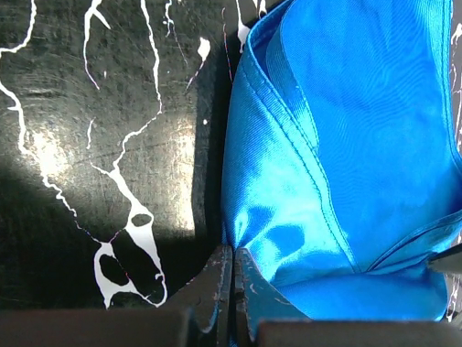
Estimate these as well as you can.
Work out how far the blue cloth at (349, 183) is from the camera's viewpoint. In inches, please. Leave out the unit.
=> 7.9
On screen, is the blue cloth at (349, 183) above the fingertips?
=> yes
